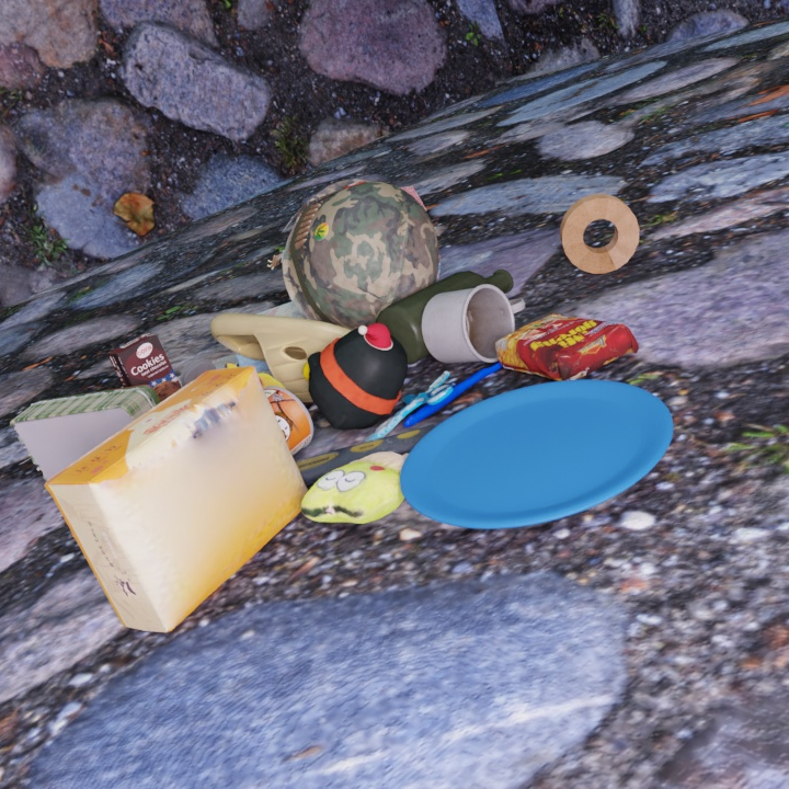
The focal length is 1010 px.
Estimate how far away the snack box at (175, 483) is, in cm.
85.0
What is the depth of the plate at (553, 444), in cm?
82.0
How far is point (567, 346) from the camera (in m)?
0.997
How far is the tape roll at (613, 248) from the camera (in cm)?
123.3
